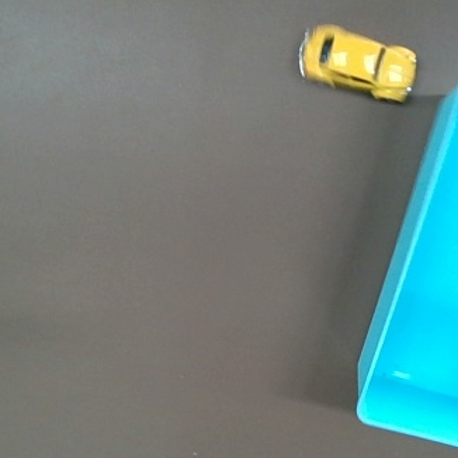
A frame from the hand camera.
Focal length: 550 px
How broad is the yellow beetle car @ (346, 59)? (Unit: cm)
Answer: 4.4
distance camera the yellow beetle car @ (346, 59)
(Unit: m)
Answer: 0.503
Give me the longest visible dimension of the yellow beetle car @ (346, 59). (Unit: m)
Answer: 0.112
